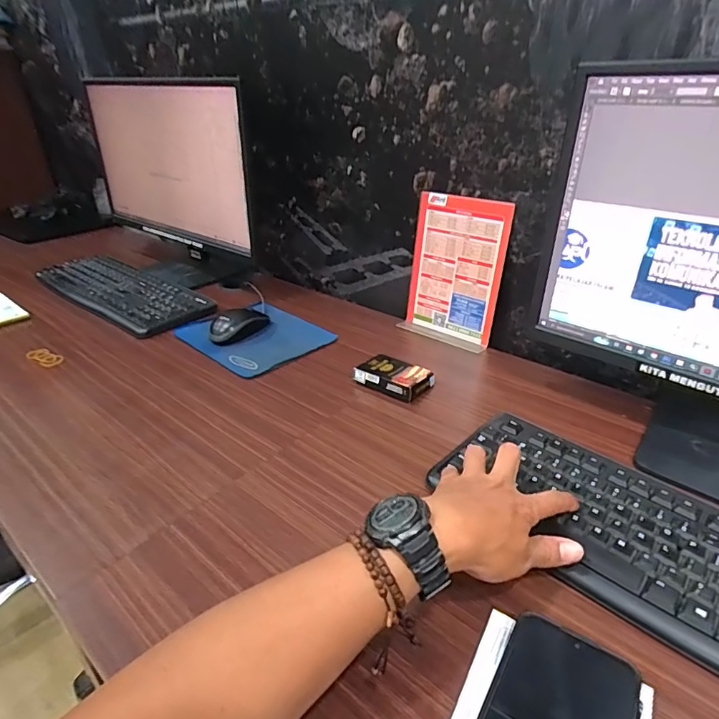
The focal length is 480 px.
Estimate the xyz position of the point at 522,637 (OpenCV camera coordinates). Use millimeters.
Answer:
(114, 194, 334)

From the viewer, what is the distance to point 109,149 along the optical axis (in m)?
1.056

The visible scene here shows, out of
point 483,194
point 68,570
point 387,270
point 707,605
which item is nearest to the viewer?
point 707,605

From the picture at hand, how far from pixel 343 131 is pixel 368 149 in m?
0.057

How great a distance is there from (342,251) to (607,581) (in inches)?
27.14

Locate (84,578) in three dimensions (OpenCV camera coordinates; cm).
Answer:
(-22.8, 18.2, 39.7)

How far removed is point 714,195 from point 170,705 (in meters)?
0.566

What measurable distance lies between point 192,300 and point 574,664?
2.553 feet

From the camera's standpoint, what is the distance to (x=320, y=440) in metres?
0.543

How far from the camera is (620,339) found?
0.524 m

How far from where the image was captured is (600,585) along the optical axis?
14.49 inches

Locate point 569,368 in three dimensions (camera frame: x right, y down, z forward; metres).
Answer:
(0.308, 0.013, 0.701)

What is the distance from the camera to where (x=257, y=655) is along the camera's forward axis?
0.849 ft

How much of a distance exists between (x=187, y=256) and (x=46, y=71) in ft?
3.249

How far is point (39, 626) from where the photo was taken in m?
1.158

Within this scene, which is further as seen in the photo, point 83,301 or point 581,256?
point 83,301

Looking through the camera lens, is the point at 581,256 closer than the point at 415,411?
Yes

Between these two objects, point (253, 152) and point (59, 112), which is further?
point (59, 112)

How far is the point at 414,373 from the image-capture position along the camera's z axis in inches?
24.82

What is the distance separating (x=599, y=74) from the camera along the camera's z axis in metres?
0.454

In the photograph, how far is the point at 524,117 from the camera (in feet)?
1.992

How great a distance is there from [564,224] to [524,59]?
22.4cm

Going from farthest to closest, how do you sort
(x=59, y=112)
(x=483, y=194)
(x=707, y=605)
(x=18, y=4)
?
(x=59, y=112) → (x=18, y=4) → (x=483, y=194) → (x=707, y=605)
